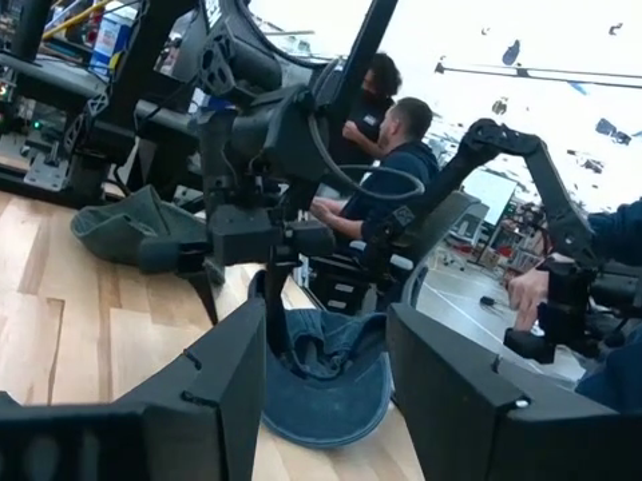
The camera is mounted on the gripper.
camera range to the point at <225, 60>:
376 millimeters
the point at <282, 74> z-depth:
408 millimeters
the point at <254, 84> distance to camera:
385 millimeters
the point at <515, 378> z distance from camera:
69 millimeters
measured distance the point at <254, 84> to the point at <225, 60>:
32 millimeters
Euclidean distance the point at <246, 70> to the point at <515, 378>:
365 millimeters
